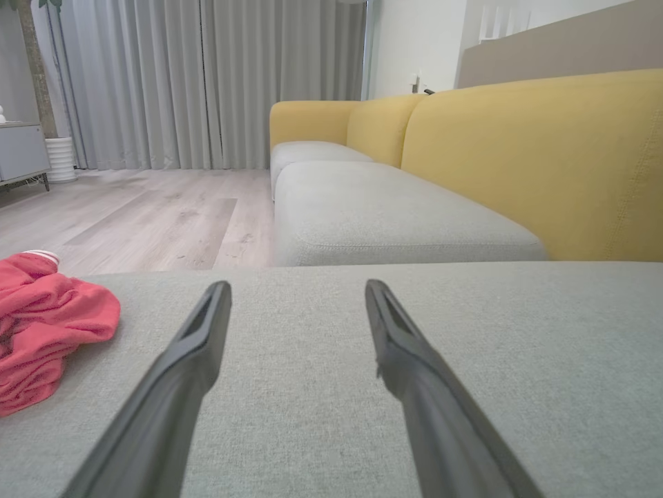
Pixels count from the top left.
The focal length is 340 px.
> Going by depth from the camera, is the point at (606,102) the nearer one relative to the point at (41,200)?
Yes
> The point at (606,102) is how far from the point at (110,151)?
12.8 feet
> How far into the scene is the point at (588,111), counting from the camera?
2.5 feet
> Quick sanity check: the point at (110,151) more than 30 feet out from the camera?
No
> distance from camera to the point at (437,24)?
6.6 feet
